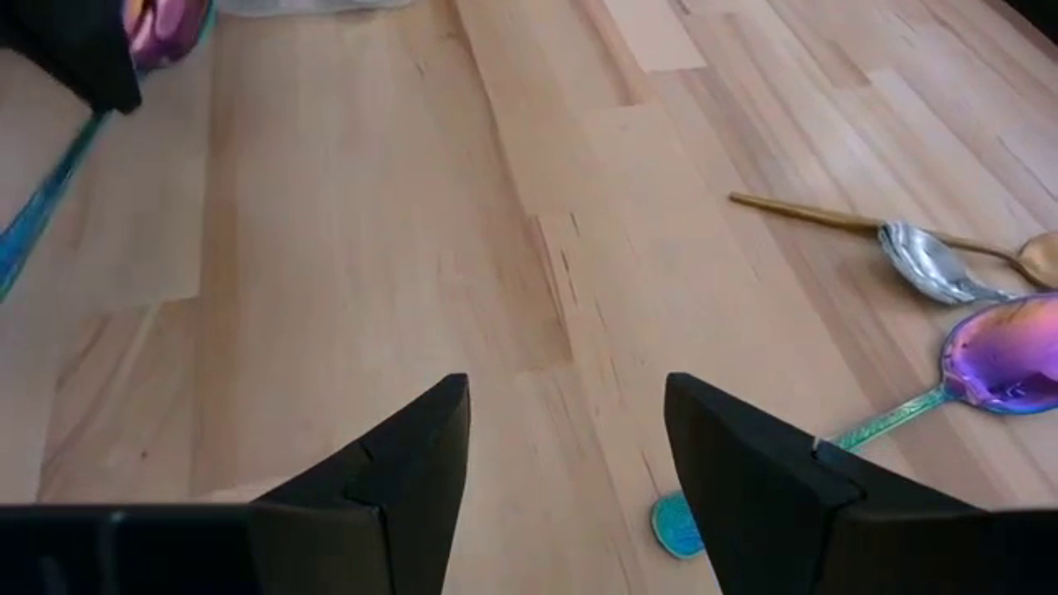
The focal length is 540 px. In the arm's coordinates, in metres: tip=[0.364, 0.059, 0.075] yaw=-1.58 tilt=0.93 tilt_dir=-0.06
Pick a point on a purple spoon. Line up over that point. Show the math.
Purple spoon: at (1000, 356)
Spot straight below the gripper: (540, 493)
Gap right in the picture ≈ 0.183 m
Gap up in the picture ≈ 0.051 m
Picture right, in the arm's axes = (cos(yaw), sin(yaw)) = (cos(-1.58), sin(-1.58)) = (-0.009, -1.000)
Picture up, in the arm's axes = (-sin(yaw), cos(yaw)) = (1.000, -0.009)
Move = gap right * picture right + gap up * picture up = 0.183 * (-0.009, -1.000) + 0.051 * (1.000, -0.009) = (0.049, -0.183) m
Goal = tip + move = (0.364, 0.059) + (0.049, -0.183) = (0.413, -0.124) m
Length of the move = sqrt(0.049^2 + (-0.183)^2) = 0.189 m
Lined up already (within 0.02 m)? 0.189 >= 0.02, so no
